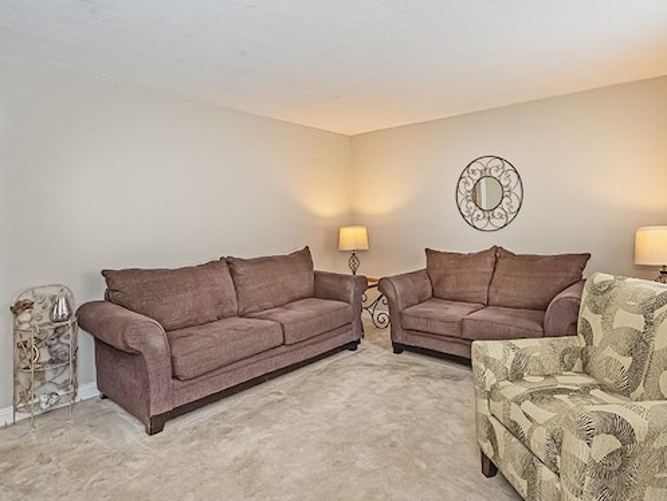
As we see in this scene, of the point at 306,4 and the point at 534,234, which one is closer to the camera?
the point at 306,4

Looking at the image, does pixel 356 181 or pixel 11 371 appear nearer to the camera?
pixel 11 371

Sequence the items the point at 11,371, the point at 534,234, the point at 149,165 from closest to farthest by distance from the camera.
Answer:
the point at 11,371 → the point at 149,165 → the point at 534,234

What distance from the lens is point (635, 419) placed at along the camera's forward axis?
1.42 metres

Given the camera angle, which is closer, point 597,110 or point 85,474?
point 85,474

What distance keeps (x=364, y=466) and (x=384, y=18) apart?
2.41 metres

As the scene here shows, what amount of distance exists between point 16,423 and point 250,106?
3.11 m

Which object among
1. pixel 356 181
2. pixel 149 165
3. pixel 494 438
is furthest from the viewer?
pixel 356 181

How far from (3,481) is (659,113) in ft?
16.7

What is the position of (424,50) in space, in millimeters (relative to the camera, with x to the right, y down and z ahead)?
(605, -1330, 2898)

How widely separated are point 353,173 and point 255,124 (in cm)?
166

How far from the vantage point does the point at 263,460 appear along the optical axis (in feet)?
7.73

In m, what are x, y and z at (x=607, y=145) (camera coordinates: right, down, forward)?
(2.42, -0.93, 3.89)

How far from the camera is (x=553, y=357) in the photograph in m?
2.22

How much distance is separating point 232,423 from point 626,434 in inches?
84.4

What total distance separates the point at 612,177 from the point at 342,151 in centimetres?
299

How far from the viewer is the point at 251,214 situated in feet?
14.7

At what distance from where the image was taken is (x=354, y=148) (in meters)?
5.70

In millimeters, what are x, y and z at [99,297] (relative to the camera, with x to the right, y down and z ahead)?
(-1781, 355, 3333)

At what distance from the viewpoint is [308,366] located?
12.6 feet

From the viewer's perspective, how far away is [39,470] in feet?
7.47

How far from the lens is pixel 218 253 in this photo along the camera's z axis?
418cm

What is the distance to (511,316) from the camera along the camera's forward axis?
359 centimetres
